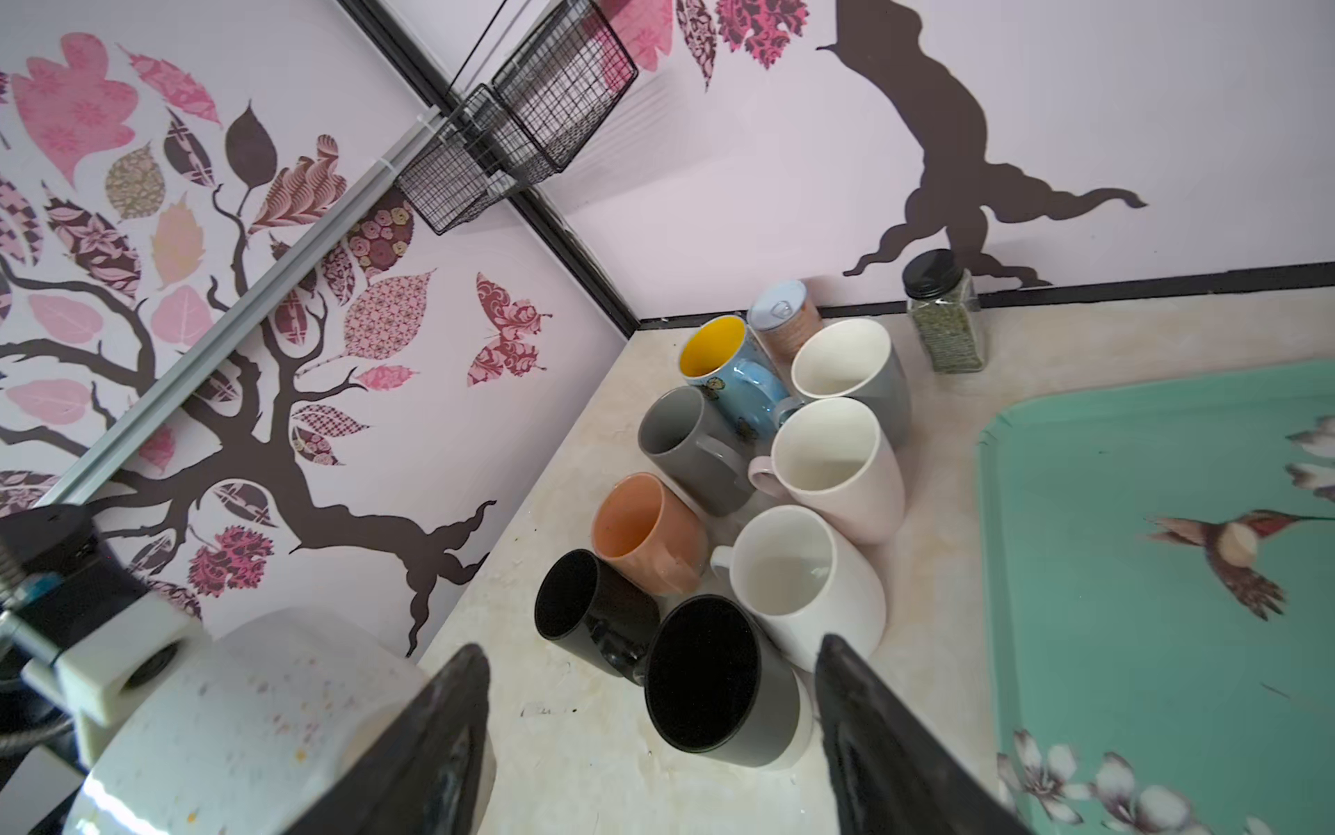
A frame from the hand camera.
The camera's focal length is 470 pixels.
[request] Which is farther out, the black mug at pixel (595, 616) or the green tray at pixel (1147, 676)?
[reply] The black mug is the farther one.
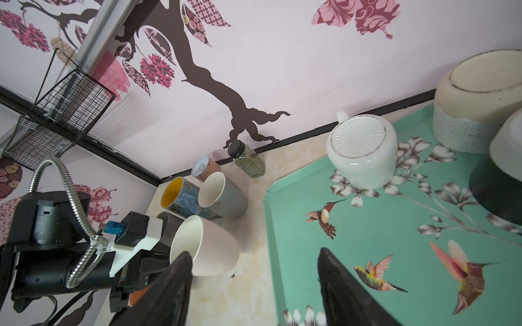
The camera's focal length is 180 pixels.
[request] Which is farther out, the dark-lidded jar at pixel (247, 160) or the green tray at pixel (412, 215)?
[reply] The dark-lidded jar is the farther one.
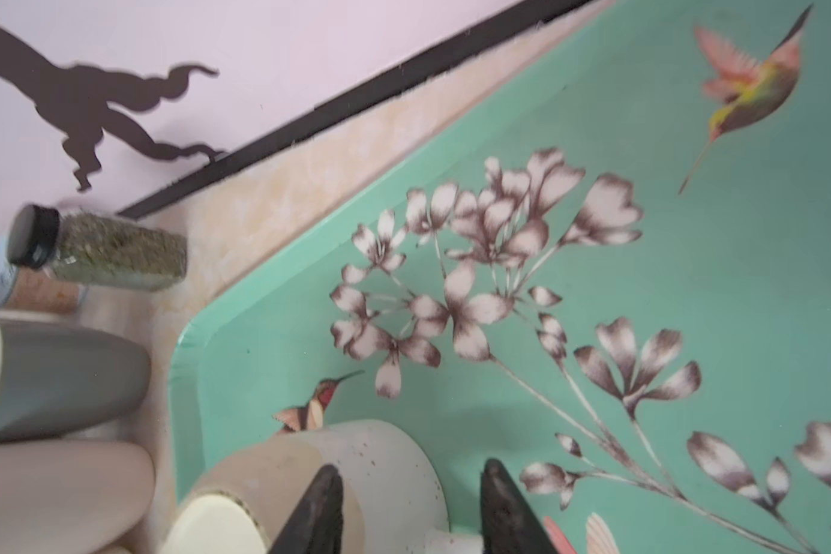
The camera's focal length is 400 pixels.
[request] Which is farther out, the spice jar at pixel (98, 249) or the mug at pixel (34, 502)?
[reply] The spice jar is the farther one.
